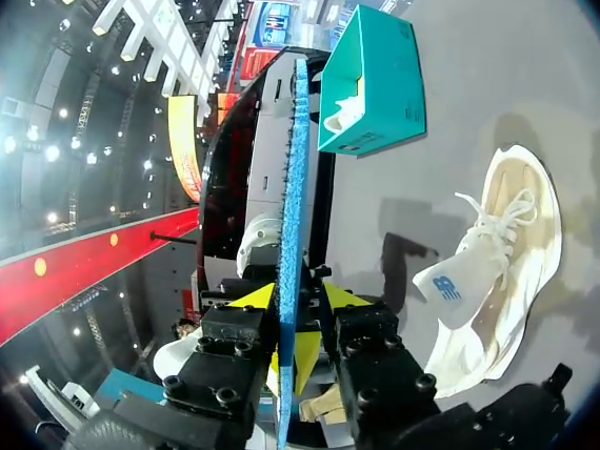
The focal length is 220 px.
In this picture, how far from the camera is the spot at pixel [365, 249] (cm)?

62.5 cm.

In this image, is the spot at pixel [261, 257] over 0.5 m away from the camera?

Nope.

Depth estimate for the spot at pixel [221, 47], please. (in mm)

5020 mm.

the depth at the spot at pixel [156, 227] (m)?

5.372 m.

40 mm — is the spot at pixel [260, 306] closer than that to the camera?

Nope.

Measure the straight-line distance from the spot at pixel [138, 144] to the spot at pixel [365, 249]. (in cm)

598.4 cm.

